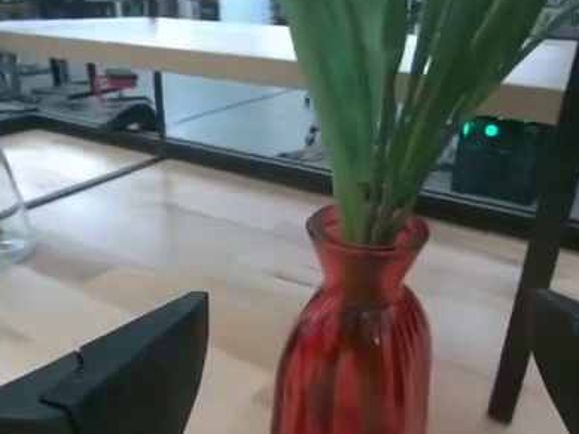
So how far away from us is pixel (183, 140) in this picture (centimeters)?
~56.2 centimetres

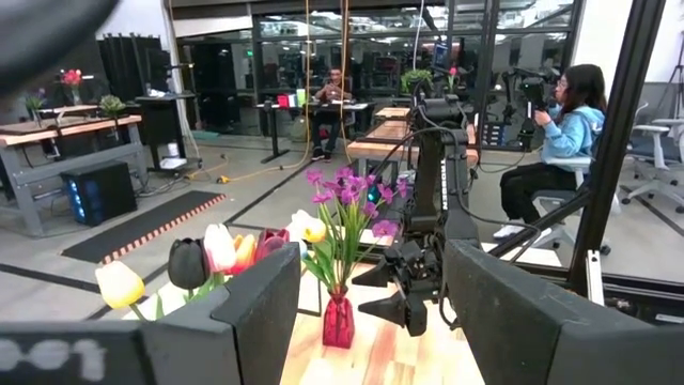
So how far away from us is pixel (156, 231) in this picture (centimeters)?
~288.2 centimetres

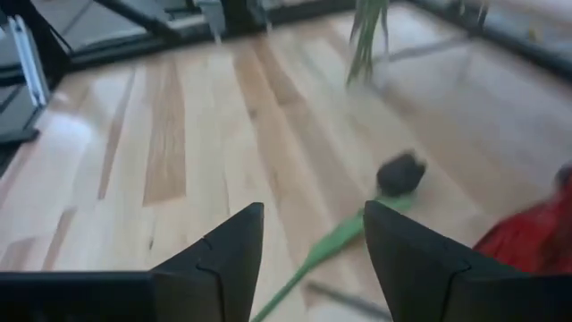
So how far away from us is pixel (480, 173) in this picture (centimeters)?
~28.2 centimetres

